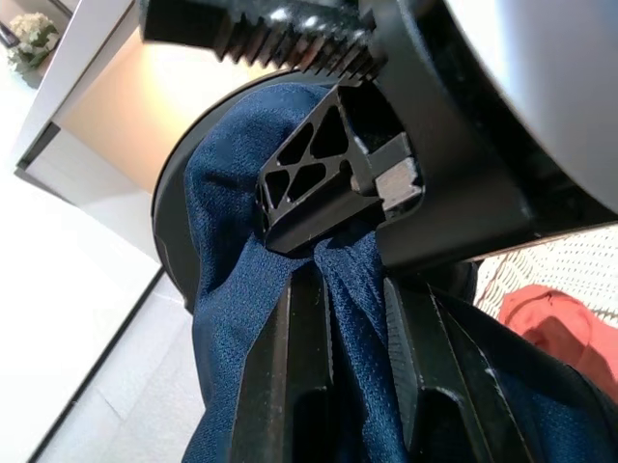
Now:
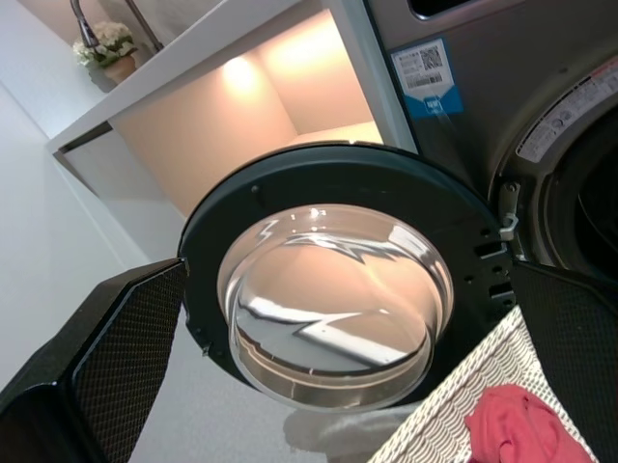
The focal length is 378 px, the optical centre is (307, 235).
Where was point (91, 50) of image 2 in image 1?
[15, 51]
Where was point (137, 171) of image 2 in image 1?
[102, 167]
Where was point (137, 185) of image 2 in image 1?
[107, 182]
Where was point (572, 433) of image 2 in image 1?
[600, 316]
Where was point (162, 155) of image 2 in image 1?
[120, 143]
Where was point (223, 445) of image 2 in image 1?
hidden
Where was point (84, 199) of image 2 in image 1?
[61, 210]
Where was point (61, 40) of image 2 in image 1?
out of view
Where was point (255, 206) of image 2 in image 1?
hidden
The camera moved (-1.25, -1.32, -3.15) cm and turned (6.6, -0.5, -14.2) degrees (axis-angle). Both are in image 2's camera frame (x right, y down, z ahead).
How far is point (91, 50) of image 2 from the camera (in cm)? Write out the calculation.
In image 1: (15, 51)
Lens distortion: small
Corrected for the turn = (15, 51) rotated by (-6.6, 0.5, 14.2) degrees = (82, 43)
Shift in x = 82 - 91 = -9 px, too small to triangulate
Depth by eye: about 142.5 cm
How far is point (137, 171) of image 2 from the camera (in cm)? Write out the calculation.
In image 1: (102, 167)
Lens distortion: small
Corrected for the turn = (102, 167) rotated by (-6.6, 0.5, 14.2) degrees = (128, 165)
Shift in x = 128 - 137 = -9 px, too small to triangulate
Depth by eye: about 103.3 cm
